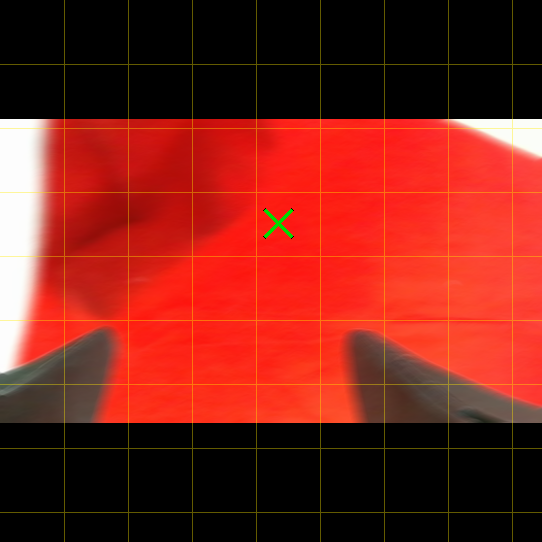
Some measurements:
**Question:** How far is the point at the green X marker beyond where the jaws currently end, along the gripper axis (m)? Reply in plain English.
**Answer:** Approx. 0.063 m.

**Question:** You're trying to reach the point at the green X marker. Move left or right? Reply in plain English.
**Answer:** From what I can see, right.

